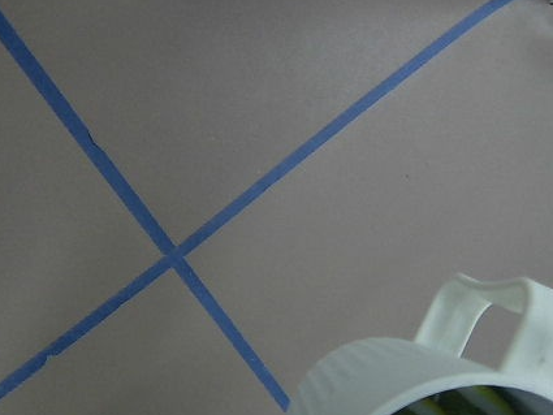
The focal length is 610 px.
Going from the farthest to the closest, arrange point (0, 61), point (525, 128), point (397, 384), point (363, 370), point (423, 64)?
point (525, 128)
point (423, 64)
point (0, 61)
point (363, 370)
point (397, 384)

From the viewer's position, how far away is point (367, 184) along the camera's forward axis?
1.549 feet

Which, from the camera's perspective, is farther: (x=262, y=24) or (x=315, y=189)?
(x=315, y=189)

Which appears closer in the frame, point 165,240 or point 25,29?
point 25,29

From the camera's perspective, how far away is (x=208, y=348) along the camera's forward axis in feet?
1.45

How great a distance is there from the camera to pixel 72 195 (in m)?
0.38

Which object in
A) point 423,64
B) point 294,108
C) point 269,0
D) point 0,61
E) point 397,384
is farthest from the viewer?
point 423,64

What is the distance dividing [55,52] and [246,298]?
21.3cm

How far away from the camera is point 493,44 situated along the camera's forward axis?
0.50 meters

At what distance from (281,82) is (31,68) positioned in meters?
0.16

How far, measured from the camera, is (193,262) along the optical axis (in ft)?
1.38

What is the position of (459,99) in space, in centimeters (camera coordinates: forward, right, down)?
(49.3, 14.8, -8.8)

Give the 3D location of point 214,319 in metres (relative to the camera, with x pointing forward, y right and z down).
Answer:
(0.439, -0.045, 0.081)

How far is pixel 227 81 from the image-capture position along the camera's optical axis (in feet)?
1.32

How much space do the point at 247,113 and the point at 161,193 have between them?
8.0 centimetres

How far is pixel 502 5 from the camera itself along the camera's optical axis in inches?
19.30

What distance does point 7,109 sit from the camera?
0.35m

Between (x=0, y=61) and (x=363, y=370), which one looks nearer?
(x=363, y=370)

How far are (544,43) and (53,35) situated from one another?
1.305 ft

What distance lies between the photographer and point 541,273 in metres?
0.59

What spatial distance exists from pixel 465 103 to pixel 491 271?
0.16 meters

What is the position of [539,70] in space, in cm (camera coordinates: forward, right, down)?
(52.4, 22.6, -11.7)

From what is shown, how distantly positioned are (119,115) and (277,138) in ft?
0.37
